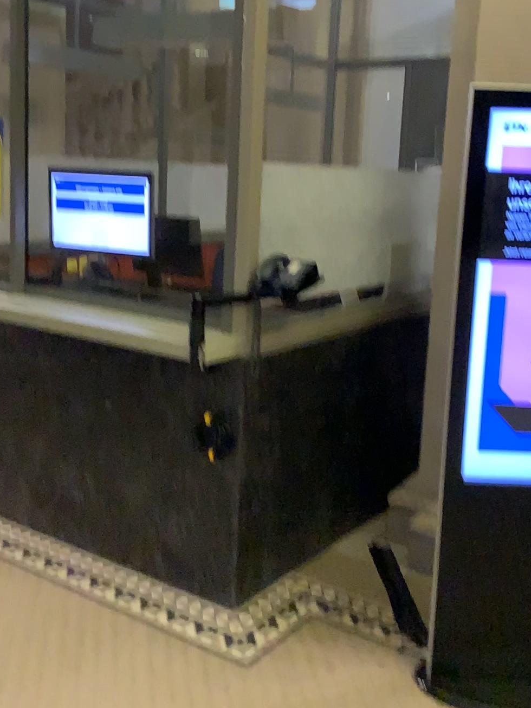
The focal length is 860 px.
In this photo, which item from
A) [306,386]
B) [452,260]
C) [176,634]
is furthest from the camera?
[306,386]

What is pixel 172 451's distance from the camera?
3.22 meters

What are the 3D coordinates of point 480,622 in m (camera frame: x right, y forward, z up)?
(0.66, 2.69, -0.82)

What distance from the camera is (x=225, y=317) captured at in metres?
2.88

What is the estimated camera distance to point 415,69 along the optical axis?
12.9 feet

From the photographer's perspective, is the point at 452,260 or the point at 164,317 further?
the point at 164,317

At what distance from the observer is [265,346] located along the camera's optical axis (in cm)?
297

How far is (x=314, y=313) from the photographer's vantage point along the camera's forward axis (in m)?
3.24

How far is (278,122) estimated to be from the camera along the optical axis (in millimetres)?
3751

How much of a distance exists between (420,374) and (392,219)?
29.2 inches

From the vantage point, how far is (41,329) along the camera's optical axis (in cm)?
336

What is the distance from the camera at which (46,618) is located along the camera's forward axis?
307cm

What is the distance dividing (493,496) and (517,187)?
0.94 metres

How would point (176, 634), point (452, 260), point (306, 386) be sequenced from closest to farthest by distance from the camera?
point (452, 260)
point (176, 634)
point (306, 386)

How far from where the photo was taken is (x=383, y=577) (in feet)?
10.6

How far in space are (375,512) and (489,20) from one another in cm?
214

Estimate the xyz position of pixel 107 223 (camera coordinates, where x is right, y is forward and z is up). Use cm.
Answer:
(-67, 364, 55)

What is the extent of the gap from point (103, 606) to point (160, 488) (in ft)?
1.47

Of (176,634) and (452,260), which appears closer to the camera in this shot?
(452,260)

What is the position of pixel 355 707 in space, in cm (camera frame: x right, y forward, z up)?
(27, 265, -104)

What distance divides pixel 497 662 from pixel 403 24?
2729 millimetres

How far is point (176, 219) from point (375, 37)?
4.96ft

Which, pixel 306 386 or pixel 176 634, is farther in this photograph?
pixel 306 386
